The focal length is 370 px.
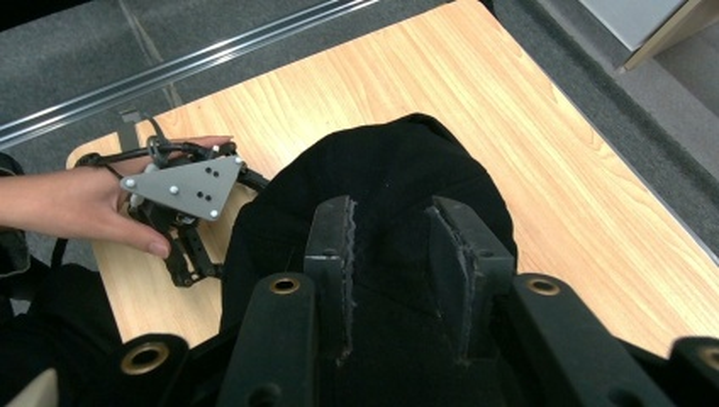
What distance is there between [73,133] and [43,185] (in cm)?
103.2

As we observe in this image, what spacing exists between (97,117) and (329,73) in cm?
100.6

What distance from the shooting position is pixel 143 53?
1.20 m

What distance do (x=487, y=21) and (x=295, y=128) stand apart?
329 millimetres

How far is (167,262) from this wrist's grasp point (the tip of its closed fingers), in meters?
0.28

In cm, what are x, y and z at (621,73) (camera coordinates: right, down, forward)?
(93.0, -45.8, 129.5)

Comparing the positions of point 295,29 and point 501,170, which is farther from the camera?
point 295,29

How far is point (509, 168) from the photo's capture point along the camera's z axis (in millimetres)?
447

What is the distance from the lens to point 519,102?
486 mm

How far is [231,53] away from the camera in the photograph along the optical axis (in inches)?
48.46

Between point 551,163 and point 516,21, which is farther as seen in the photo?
point 516,21

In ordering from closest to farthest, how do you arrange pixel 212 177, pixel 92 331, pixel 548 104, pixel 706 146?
pixel 212 177 < pixel 92 331 < pixel 548 104 < pixel 706 146

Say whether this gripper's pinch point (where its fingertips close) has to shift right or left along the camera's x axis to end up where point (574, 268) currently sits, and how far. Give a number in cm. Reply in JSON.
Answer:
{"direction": "right", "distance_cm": 22.9}

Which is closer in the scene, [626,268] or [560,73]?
[626,268]

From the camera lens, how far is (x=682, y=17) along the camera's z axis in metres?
1.10

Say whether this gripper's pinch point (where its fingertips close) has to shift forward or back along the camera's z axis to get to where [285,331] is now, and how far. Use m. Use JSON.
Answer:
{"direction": "back", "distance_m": 0.053}

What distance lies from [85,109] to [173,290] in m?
1.04

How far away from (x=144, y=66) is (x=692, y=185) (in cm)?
177.8

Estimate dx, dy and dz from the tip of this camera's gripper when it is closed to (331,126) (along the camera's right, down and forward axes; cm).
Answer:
(-4.3, -10.1, 34.4)

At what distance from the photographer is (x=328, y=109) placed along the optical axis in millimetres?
466

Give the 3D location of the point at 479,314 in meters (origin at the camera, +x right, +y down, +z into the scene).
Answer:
(0.024, 0.023, 0.075)

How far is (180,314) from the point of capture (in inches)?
14.41

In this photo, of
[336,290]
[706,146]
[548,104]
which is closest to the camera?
[336,290]

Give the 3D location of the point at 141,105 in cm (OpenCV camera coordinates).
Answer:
(-68.2, -30.5, 115.0)

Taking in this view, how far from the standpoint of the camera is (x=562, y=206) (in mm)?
433

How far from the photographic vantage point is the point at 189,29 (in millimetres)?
1254

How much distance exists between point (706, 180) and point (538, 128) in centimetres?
109.9
